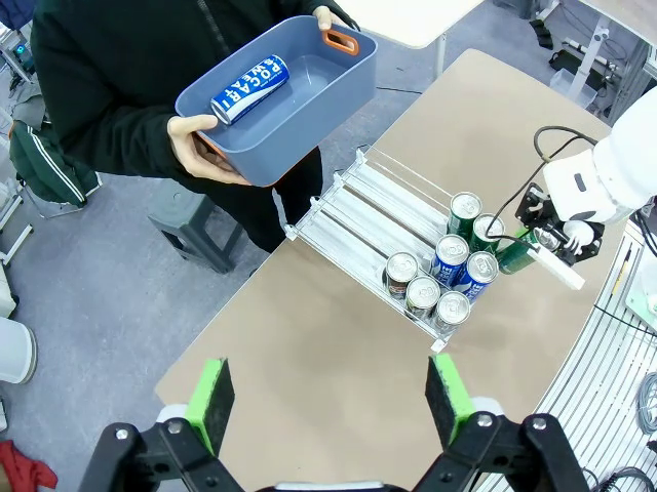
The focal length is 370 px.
<question>At what distance from the camera does the spot at pixel column 284, row 320 appear?
A: 0.376 meters
B: 0.692 meters
C: 1.274 meters</question>
<answer>B</answer>
<question>Is the spot at pixel column 399, row 367 in excess of 1 meter from the lens?
A: No
B: Yes</question>
<answer>A</answer>
<question>Camera-to-spot at pixel column 29, row 278 range?
A: 1.129 meters
B: 1.889 meters</question>
<answer>B</answer>
<question>Which one's nearer, the spot at pixel column 529, row 52 or the spot at pixel column 435, row 448?
A: the spot at pixel column 435, row 448
B: the spot at pixel column 529, row 52</question>
<answer>A</answer>
<question>From the camera, how far is the spot at pixel column 586, row 338?
A: 0.340 meters
B: 0.700 meters</question>
<answer>B</answer>
<question>If I'm looking through this camera, how far away is the spot at pixel column 94, row 208?
A: 0.961 meters
B: 2.009 meters
C: 4.201 meters</question>
<answer>B</answer>
<question>If I drew a straight line from the spot at pixel column 399, row 367 to the spot at pixel column 435, row 448, how long would it be?
A: 0.165 meters
B: 0.076 meters</question>
<answer>A</answer>
